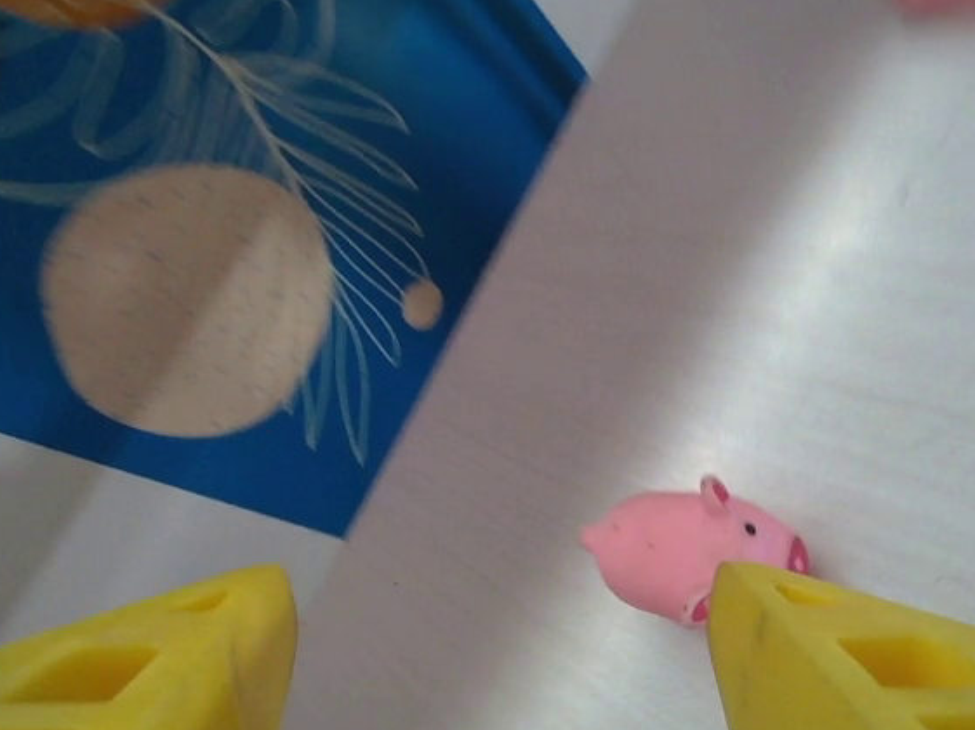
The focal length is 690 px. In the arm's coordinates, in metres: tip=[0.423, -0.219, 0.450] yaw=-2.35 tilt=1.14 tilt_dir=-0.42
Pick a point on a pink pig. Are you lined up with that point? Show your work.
Pink pig: at (692, 548)
Spot straight below the gripper: (754, 669)
Gap right in the image ≈ 0.001 m
Gap up in the image ≈ 0.022 m
Image right, in the arm's axes = (cos(yaw), sin(yaw)) = (cos(-2.35), sin(-2.35)) = (-0.703, -0.711)
Image up, in the arm's axes = (-sin(yaw), cos(yaw)) = (0.711, -0.703)
Move = gap right * image right + gap up * image up = 0.001 * (-0.703, -0.711) + 0.022 * (0.711, -0.703) = (0.015, -0.016) m
Goal = tip + move = (0.423, -0.219) + (0.015, -0.016) = (0.438, -0.235) m
Length of the move = sqrt(0.015^2 + (-0.016)^2) = 0.022 m
Lined up (within 0.02 m)? 0.022 >= 0.02, so no
